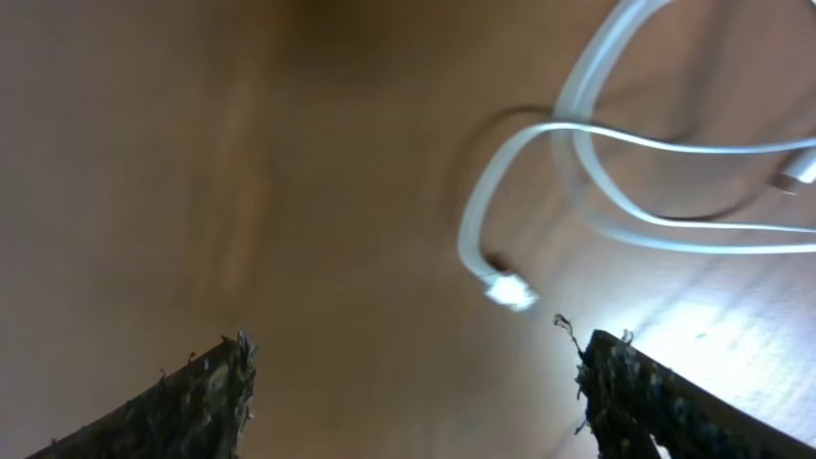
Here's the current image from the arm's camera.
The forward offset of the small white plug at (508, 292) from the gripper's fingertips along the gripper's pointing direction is 5.1 inches.
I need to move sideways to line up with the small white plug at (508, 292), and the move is 2.3 inches to the right.
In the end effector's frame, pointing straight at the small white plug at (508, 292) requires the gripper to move down.
